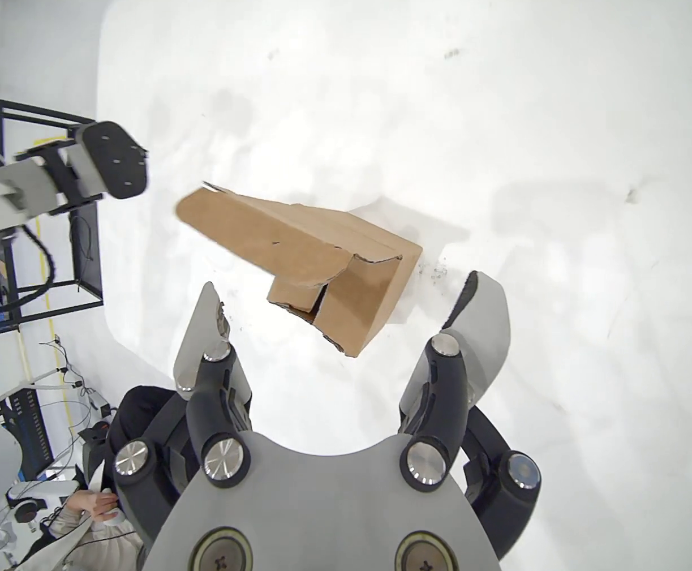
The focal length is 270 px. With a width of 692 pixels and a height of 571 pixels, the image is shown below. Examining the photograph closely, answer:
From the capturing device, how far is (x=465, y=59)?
0.189 m

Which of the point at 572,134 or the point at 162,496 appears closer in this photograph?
the point at 162,496

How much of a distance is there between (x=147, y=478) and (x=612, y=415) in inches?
11.04

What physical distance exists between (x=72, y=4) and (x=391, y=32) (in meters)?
3.084

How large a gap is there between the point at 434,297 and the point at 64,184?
30.2 cm

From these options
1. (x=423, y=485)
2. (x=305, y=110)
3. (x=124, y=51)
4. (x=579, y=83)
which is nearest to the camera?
(x=423, y=485)

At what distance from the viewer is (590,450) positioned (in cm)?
20.3

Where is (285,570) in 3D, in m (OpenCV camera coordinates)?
(-0.010, 0.049, 0.045)

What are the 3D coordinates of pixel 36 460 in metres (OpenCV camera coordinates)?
(-2.877, 1.647, 2.205)

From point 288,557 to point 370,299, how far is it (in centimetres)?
13.3

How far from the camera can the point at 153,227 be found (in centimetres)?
39.7

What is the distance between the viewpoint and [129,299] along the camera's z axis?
470 millimetres

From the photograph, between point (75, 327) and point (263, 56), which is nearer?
point (263, 56)

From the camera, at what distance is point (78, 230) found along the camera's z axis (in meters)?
1.269

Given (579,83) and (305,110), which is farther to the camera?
(305,110)

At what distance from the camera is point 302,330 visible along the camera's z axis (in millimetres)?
305

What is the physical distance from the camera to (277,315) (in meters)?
0.318

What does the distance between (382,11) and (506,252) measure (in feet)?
0.729

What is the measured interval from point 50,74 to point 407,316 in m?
3.430

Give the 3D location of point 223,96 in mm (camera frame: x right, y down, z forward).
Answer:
(-144, -219, 292)

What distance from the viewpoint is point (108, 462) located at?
36.39 inches

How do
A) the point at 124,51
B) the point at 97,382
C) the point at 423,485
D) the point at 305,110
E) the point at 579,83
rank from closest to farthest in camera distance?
the point at 423,485 → the point at 579,83 → the point at 305,110 → the point at 124,51 → the point at 97,382

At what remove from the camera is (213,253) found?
34.8 centimetres
